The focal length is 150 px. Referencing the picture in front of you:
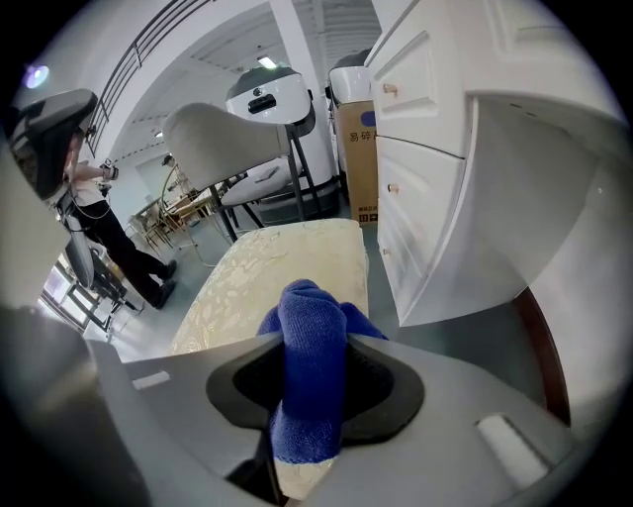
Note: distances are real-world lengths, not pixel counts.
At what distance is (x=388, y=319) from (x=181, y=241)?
2538 millimetres

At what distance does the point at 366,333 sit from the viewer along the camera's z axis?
0.331 ft

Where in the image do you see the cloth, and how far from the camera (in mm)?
(311,367), 70 mm

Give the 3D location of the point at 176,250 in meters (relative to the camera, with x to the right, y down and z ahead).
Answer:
(-1.829, -0.090, 1.543)

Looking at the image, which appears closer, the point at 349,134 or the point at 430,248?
the point at 430,248

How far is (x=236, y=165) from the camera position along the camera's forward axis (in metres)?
0.399

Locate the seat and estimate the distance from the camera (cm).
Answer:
(283, 267), 18.3 cm

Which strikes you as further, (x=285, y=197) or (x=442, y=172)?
(x=285, y=197)

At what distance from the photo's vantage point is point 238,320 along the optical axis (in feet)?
0.469

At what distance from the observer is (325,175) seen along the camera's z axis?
3.174 ft

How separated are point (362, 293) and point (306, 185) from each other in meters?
0.969

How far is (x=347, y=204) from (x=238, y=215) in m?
1.226

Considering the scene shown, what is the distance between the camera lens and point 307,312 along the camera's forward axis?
87mm

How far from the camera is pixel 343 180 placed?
1.135 m

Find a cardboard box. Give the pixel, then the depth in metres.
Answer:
(362, 158), 0.643 metres

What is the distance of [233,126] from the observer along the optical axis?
1.027ft

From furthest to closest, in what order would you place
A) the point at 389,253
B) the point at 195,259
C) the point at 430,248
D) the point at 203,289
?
the point at 195,259 → the point at 389,253 → the point at 430,248 → the point at 203,289

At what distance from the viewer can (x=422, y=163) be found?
0.193 metres

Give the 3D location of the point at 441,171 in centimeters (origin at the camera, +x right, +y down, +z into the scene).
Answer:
(17.1, -11.6, 15.2)

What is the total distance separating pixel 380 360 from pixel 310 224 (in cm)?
21.2
